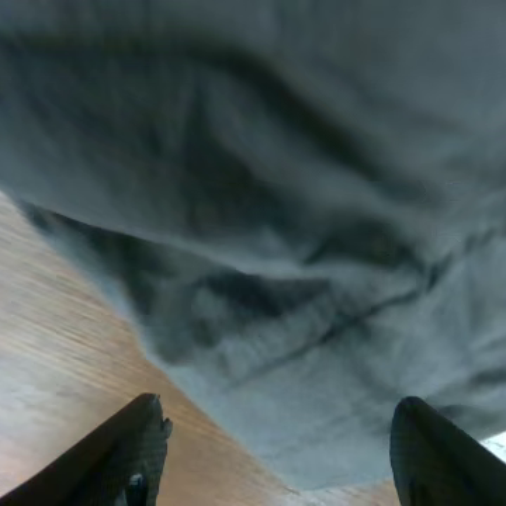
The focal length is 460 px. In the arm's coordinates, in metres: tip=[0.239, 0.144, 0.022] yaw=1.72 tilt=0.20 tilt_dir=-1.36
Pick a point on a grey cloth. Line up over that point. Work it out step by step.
Grey cloth: pixel (295, 253)
Spot straight below the gripper: (300, 332)
Gap right in the picture ≈ -0.002 m
Gap up in the picture ≈ 0.023 m
Picture right, in the arm's axes = (cos(yaw), sin(yaw)) = (cos(1.72), sin(1.72)) = (-0.149, 0.989)
Picture up, in the arm's axes = (-sin(yaw), cos(yaw)) = (-0.989, -0.149)
Move = gap right × picture right + gap up × picture up = -0.002 × (-0.149, 0.989) + 0.023 × (-0.989, -0.149) = (-0.022, -0.005) m
Goal = tip + move = (0.239, 0.144) + (-0.022, -0.005) = (0.217, 0.139) m
Distance to move = √((-0.022)² + (-0.005)²) = 0.023 m
Already lined up (within 0.02 m)? 0.023 ≥ 0.02, so no
